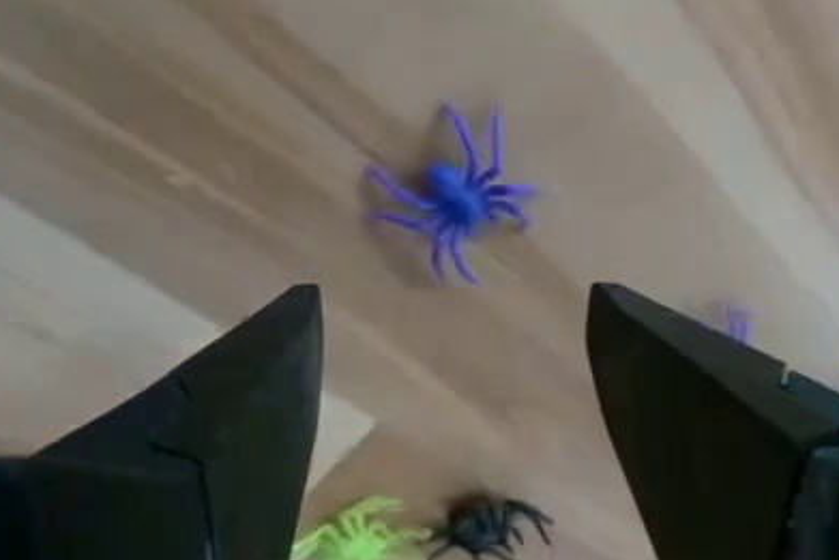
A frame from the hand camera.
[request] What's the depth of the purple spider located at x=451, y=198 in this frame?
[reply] 13.4 cm
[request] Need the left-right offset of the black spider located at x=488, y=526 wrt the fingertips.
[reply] 1.2 cm to the right
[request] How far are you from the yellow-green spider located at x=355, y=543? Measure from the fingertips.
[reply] 9.1 cm
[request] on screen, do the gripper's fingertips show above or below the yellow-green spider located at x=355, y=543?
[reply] Above
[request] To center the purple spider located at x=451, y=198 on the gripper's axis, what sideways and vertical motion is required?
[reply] 0.0 cm to the left and 0.8 cm up
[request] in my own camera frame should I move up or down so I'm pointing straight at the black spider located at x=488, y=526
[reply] Down
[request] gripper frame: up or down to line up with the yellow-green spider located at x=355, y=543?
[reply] Down
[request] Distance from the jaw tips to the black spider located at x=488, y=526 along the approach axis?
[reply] 3.8 cm
